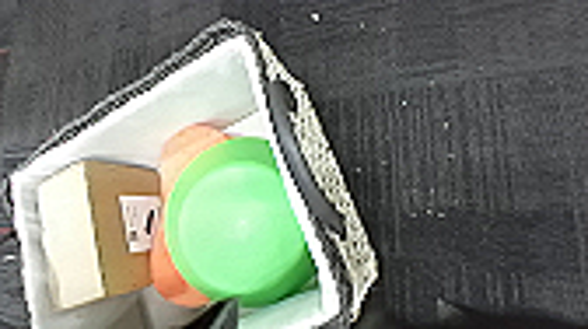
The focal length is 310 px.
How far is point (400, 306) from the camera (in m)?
0.362
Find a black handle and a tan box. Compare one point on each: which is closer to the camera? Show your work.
Black handle: at (281, 103), depth ≈ 23.8 cm
Tan box: at (99, 271), depth ≈ 35.1 cm
Depths: 23.8 < 35.1
Closer: black handle
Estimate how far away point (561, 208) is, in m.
0.314
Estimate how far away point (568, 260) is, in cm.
30.7
